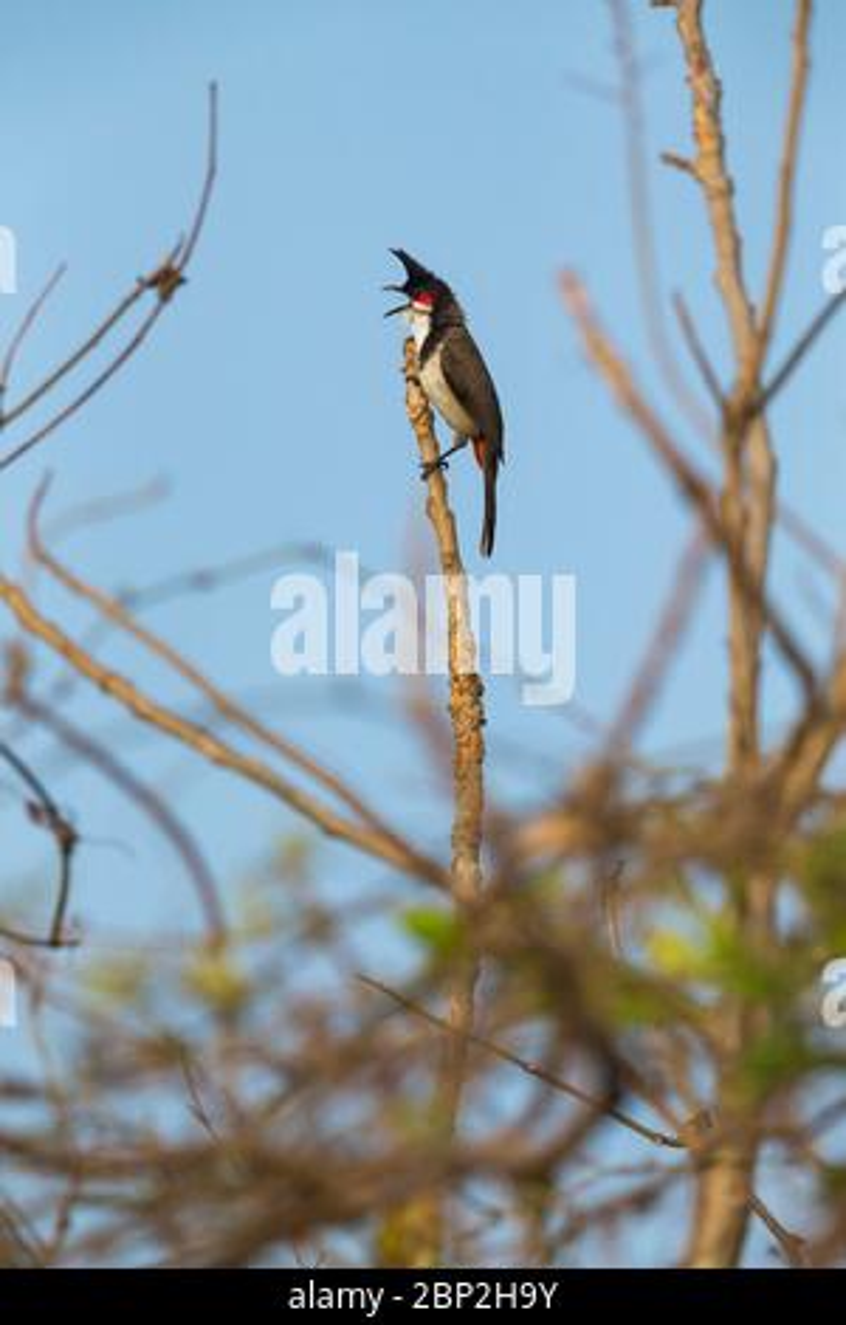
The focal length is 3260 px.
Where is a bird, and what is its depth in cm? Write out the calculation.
Pixel: (455, 379)
Endpoints: (401, 249), (492, 551)
Size in the image = √((492 − 401)² + (551 − 249)²) = 315 px
True size ≈ 18.5 cm
Depth = focal length × true size ÷ size in the image = 3260 × 18.5 ÷ 315 = 191.5 cm
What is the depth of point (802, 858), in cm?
83.4
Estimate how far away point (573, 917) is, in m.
0.823
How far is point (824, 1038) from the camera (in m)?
0.837
